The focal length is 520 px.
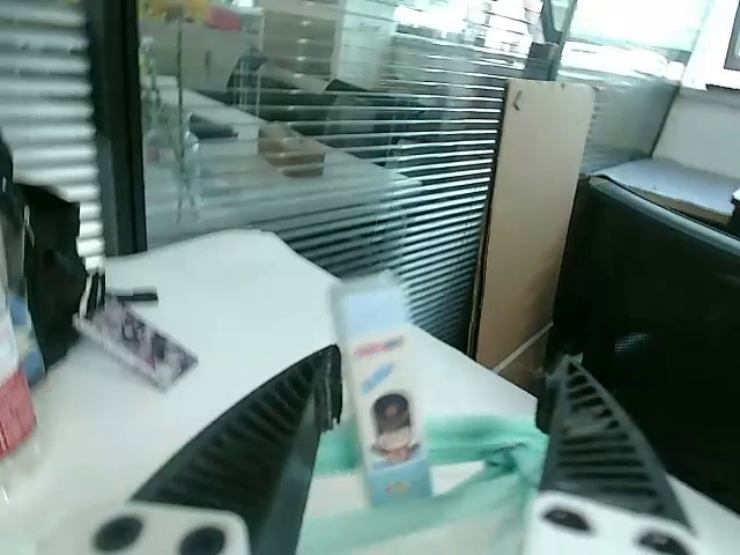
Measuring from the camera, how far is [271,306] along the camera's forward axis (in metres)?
0.59

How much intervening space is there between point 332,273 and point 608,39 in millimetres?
868

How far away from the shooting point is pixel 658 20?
53.01 inches

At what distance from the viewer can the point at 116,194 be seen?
60.6cm

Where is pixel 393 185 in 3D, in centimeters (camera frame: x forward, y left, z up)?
(98.0, -2.2, 17.4)

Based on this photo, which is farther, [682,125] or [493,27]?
[682,125]

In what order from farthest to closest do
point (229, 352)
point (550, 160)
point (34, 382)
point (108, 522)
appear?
point (550, 160), point (229, 352), point (34, 382), point (108, 522)

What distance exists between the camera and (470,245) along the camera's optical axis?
4.035 feet

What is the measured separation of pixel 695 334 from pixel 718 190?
1.18m

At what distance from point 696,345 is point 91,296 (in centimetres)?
55.4

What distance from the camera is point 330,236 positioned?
0.91 metres

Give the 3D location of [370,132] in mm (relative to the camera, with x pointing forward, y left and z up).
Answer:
(890, 20, 248)

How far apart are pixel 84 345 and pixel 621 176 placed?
1.37 meters

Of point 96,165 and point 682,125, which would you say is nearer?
point 96,165

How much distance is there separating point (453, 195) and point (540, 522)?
1071mm

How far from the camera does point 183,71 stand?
637 mm

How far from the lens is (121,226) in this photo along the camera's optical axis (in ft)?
2.06

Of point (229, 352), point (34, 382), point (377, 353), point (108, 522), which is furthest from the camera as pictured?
point (229, 352)

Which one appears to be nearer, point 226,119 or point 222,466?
point 222,466

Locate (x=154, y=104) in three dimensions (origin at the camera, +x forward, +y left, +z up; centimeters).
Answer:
(62.7, 27.3, 20.8)

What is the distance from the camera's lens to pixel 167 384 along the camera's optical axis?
1.468 feet

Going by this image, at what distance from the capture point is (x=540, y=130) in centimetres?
107.3

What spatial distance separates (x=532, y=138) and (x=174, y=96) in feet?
2.30
